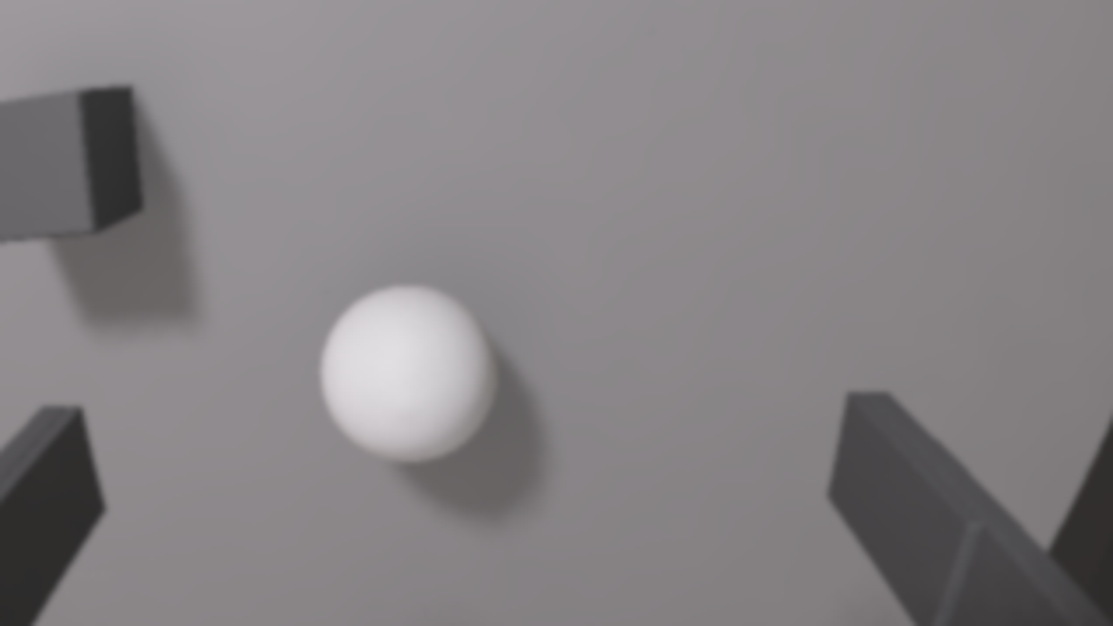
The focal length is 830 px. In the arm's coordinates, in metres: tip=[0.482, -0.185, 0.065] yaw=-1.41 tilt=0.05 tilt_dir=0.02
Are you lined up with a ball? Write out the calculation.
Ball: pixel (407, 372)
Where the gripper would land: (459, 275)
Offset right in the image ≈ -0.012 m
Offset up in the image ≈ -0.010 m
Image right, in the arm's axes = (cos(yaw), sin(yaw)) = (cos(-1.41), sin(-1.41)) = (0.160, -0.987)
Image up, in the arm's axes = (-sin(yaw), cos(yaw)) = (0.987, 0.160)
Move = offset right * image right + offset up * image up = -0.012 * (0.160, -0.987) + (-0.010) * (0.987, 0.160) = (-0.012, 0.010) m
Goal = tip + move = (0.482, -0.185) + (-0.012, 0.010) = (0.470, -0.175) m
Distance to move = sqrt((-0.012)^2 + 0.010^2) = 0.016 m
Lined up (within 0.02 m)? 0.016 < 0.02, so yes
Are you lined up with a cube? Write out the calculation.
Cube: pixel (54, 166)
Where the gripper would land: (459, 275)
Offset right in the image ≈ -0.087 m
Offset up in the image ≈ 0.034 m
Image right, in the arm's axes = (cos(yaw), sin(yaw)) = (cos(-1.41), sin(-1.41)) = (0.160, -0.987)
Image up, in the arm's axes = (-sin(yaw), cos(yaw)) = (0.987, 0.160)
Move = offset right * image right + offset up * image up = -0.087 * (0.160, -0.987) + 0.034 * (0.987, 0.160) = (0.020, 0.091) m
Goal = tip + move = (0.482, -0.185) + (0.020, 0.091) = (0.502, -0.094) m
Distance to move = sqrt(0.020^2 + 0.091^2) = 0.093 m
Lined up (within 0.02 m)? 0.093 >= 0.02, so no
